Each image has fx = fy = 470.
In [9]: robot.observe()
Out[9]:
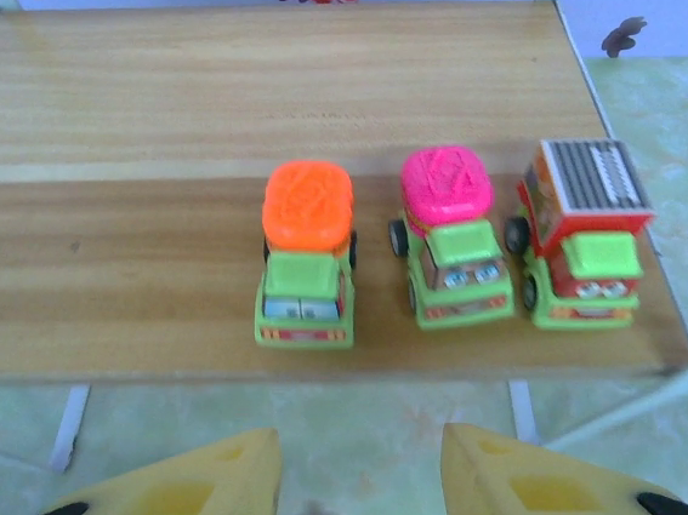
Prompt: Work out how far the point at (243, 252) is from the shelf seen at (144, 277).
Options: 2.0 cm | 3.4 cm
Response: 3.4 cm

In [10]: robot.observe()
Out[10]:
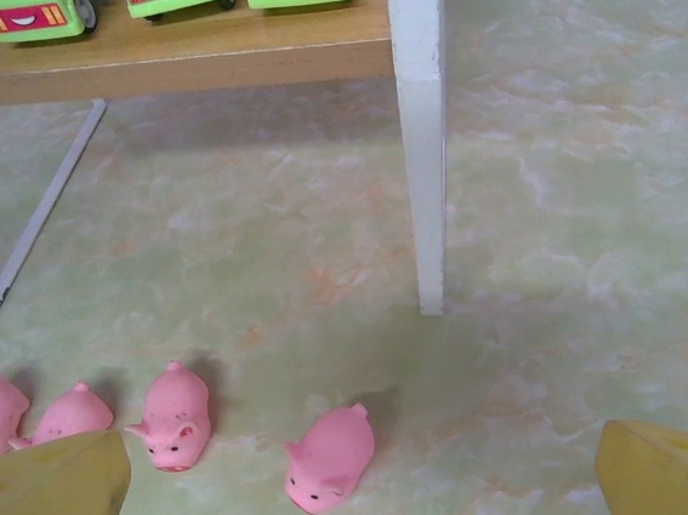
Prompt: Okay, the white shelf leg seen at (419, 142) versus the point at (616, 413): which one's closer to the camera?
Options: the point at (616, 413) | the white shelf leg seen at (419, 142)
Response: the white shelf leg seen at (419, 142)

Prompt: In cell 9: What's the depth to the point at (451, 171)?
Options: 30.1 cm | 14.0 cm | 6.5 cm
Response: 14.0 cm

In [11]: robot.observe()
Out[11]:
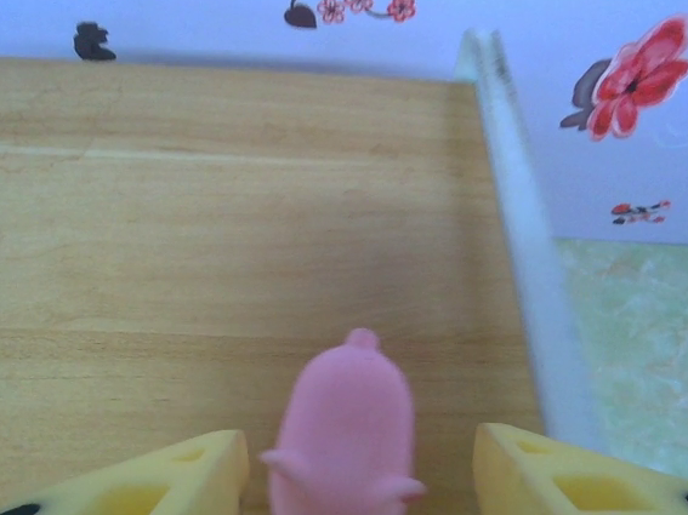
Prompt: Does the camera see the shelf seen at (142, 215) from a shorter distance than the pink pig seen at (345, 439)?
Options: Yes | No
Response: No

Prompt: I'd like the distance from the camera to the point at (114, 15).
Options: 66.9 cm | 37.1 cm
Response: 37.1 cm

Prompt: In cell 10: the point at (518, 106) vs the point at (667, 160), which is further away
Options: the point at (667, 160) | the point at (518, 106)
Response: the point at (518, 106)

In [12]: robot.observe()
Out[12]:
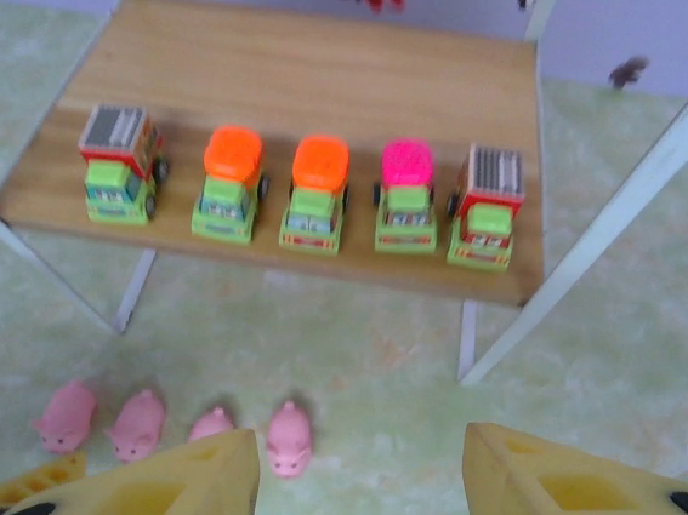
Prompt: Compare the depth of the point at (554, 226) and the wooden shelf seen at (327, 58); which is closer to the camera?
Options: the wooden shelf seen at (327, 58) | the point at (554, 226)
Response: the wooden shelf seen at (327, 58)

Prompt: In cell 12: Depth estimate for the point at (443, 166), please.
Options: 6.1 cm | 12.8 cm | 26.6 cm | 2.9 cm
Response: 26.6 cm

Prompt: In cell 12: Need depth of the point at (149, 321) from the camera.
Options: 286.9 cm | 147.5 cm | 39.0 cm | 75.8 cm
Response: 39.0 cm

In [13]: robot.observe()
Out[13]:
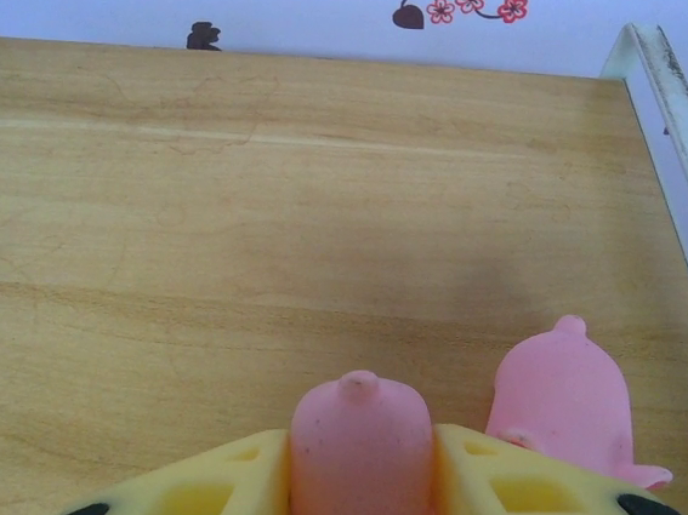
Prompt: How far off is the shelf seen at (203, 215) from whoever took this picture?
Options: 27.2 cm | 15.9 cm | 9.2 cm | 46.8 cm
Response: 15.9 cm

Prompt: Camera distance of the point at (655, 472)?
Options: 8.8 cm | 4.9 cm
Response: 8.8 cm

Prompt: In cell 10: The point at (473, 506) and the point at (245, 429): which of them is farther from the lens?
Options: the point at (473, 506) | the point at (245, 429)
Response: the point at (245, 429)

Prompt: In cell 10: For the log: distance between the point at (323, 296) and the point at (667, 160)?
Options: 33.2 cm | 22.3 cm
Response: 22.3 cm

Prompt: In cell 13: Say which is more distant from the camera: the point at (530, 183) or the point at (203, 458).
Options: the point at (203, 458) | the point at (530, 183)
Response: the point at (530, 183)

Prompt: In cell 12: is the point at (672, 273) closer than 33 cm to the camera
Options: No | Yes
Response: No

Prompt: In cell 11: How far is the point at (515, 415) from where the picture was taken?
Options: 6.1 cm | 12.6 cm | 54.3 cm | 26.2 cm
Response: 12.6 cm

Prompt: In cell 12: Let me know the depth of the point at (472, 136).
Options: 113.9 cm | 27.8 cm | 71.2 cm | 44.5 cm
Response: 27.8 cm

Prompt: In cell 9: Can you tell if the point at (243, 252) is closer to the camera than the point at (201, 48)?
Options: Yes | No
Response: Yes

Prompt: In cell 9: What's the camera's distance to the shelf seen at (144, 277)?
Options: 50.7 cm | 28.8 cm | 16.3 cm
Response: 16.3 cm

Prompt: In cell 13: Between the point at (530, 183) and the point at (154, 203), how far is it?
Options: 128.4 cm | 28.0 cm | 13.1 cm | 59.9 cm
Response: 13.1 cm

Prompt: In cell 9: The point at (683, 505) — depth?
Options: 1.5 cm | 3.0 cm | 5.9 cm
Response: 5.9 cm

